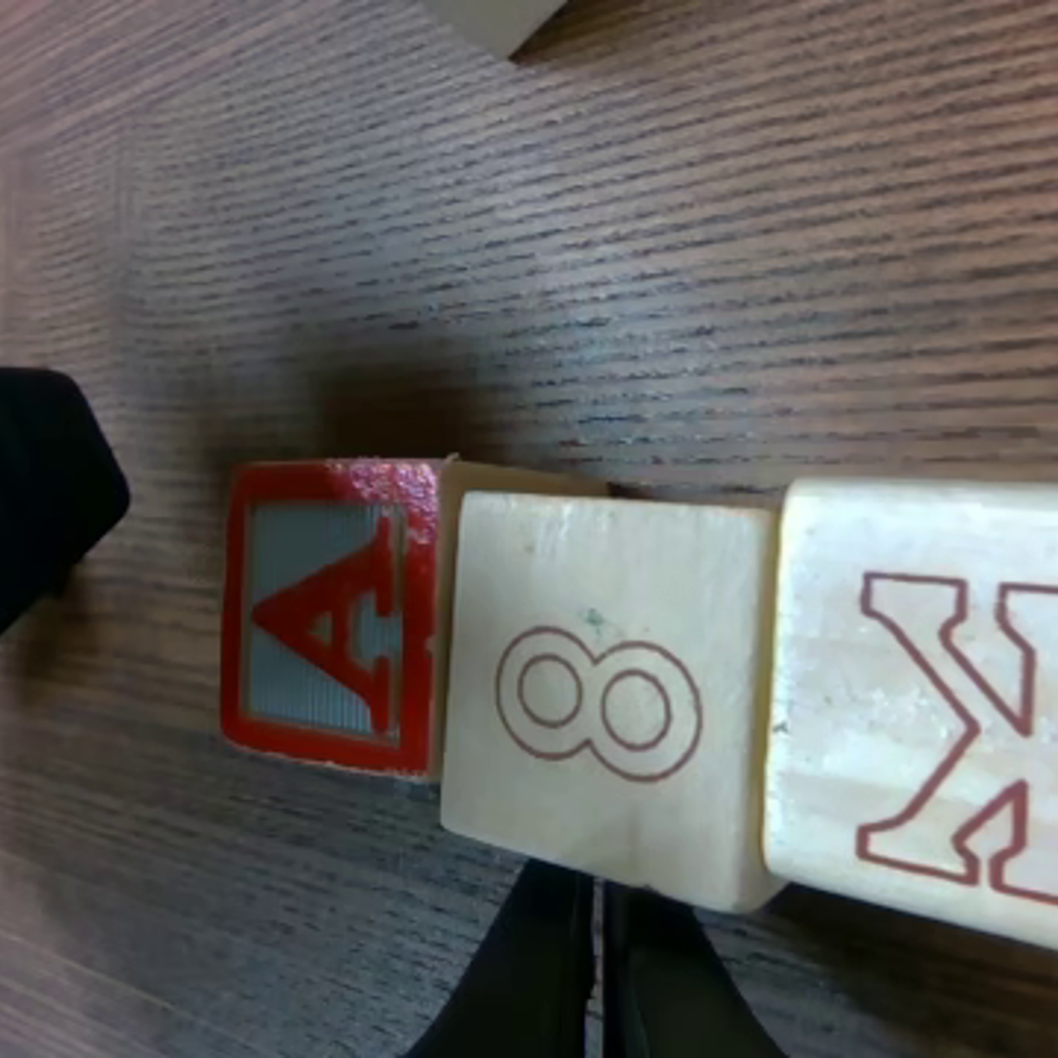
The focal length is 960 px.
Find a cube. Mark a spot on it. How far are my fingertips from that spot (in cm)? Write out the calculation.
Where the fingertips would meet: at (593, 876), depth ≈ 9.5 cm
Cube: at (1033, 627), depth ≈ 5.9 cm
Ahead = object depth − fingertip depth = 5.9 − 9.5 = -3.6 cm
Right of the fingertips ≈ 2.7 cm
Down from the fingertips ≈ -2.9 cm
Total distance = √(ahead² + right² + down²) = √((-3.6)² + 2.7² + (-2.9)²) = 5.4 cm
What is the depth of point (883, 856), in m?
0.064
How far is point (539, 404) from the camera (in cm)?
11.5
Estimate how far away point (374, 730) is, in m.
0.088
